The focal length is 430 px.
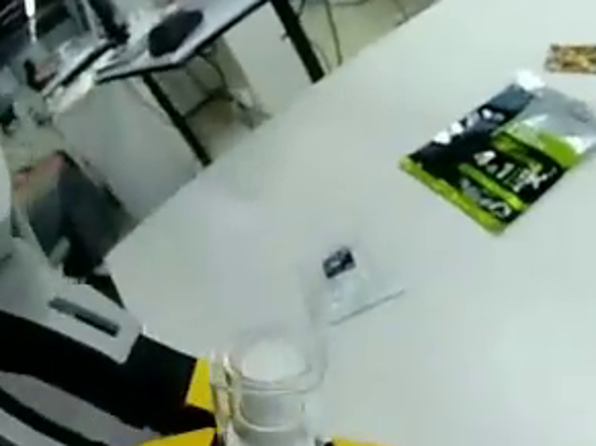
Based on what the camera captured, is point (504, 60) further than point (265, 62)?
No

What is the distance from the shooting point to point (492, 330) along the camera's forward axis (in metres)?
0.204

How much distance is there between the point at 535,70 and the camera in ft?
1.160

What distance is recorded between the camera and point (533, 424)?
0.523ft

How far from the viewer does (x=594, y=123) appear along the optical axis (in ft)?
0.880

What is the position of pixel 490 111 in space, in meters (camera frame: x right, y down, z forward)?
(0.162, -0.094, 0.331)

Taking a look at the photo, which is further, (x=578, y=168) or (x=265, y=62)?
(x=265, y=62)

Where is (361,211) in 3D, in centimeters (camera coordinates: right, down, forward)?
(4.7, -0.8, 31.6)

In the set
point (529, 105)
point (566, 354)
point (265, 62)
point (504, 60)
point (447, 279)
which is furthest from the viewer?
point (265, 62)

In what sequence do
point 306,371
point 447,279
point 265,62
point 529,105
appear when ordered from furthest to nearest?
point 265,62
point 529,105
point 447,279
point 306,371

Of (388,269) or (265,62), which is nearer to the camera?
(388,269)

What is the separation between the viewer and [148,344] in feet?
0.452

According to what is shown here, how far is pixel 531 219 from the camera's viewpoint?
241mm

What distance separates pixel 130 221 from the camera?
1870 millimetres

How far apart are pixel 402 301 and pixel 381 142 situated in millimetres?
173

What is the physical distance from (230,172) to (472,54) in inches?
11.68

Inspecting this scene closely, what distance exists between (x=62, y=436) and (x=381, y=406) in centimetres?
15.4

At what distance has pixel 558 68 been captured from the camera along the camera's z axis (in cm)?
34.0

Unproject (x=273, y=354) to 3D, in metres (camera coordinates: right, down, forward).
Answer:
(-0.006, 0.032, 0.103)

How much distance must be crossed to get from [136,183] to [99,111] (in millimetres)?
362

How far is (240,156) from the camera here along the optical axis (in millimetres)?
472

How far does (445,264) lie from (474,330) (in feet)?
0.163

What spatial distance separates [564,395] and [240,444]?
0.501 feet
